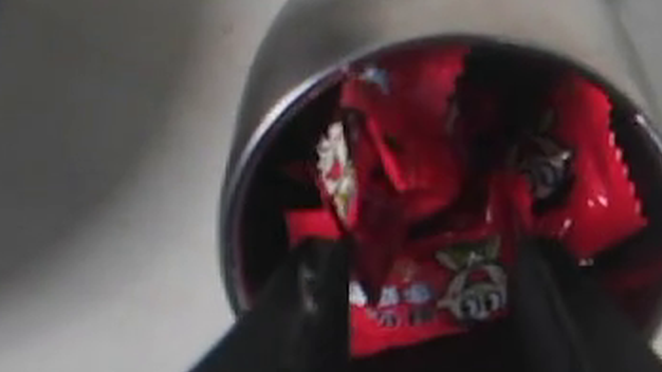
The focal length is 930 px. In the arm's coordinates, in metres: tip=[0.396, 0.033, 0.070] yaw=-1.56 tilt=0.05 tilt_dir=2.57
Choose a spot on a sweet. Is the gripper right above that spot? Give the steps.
Sweet: pixel (414, 295)
Spot straight below the gripper: (437, 222)
Gap right in the image ~ -0.003 m
Gap up in the image ~ -0.012 m
Image right, in the arm's axes = (cos(yaw), sin(yaw)) = (cos(-1.56), sin(-1.56)) = (0.011, -1.000)
Image up, in the arm's axes = (-sin(yaw), cos(yaw)) = (1.000, 0.011)
Move = gap right * image right + gap up * image up = -0.003 * (0.011, -1.000) + (-0.012) * (1.000, 0.011) = (-0.012, 0.003) m
Goal = tip + move = (0.396, 0.033) + (-0.012, 0.003) = (0.384, 0.036) m
Distance to move = sqrt((-0.012)**2 + 0.003**2) = 0.012 m
Lined up (within 0.02 m)? 0.012 < 0.02, so yes
